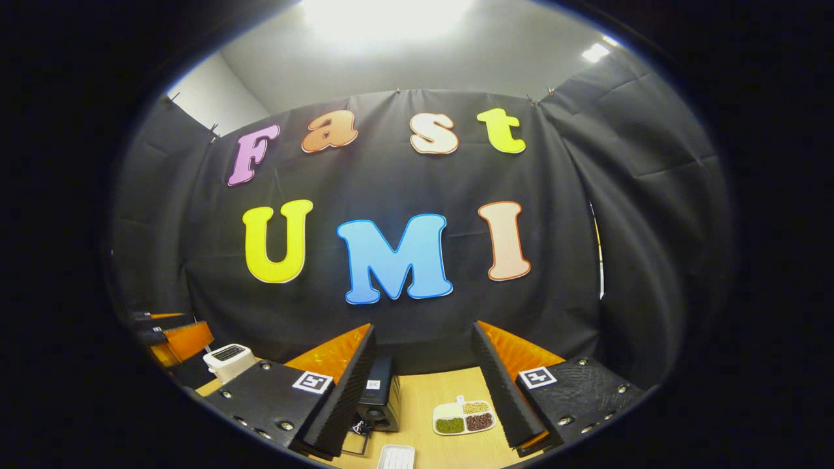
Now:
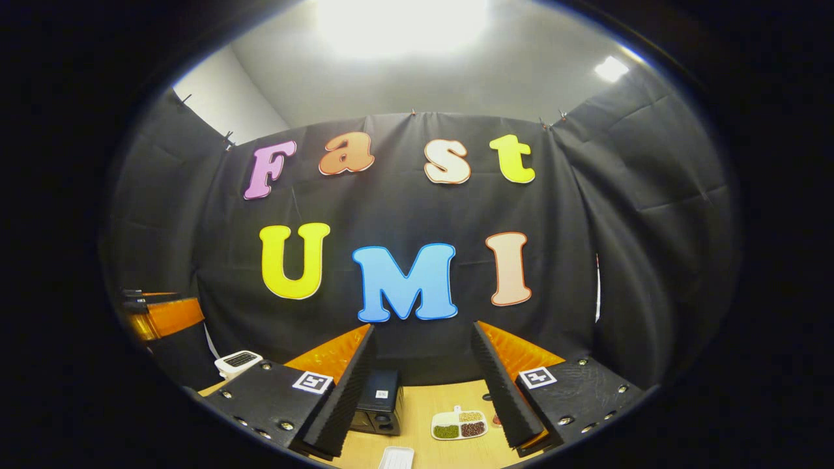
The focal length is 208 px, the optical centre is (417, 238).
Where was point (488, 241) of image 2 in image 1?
[481, 211]
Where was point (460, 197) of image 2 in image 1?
[449, 167]
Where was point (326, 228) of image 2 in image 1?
[308, 204]
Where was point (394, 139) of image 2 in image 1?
[378, 115]
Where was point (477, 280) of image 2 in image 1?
[471, 253]
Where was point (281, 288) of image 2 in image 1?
[264, 272]
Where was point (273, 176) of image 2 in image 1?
[257, 159]
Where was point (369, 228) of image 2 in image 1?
[353, 202]
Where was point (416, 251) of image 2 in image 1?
[404, 223]
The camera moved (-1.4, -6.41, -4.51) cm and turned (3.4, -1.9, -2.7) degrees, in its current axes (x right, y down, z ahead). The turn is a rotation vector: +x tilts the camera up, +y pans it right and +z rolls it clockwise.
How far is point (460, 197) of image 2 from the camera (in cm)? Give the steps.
Same point in image 1: (449, 167)
Lens distortion: too large to triangulate
Estimated depth ≈ 74.8 cm
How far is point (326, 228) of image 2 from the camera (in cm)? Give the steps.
Same point in image 1: (308, 204)
Lens distortion: too large to triangulate
Estimated depth ≈ 68.5 cm
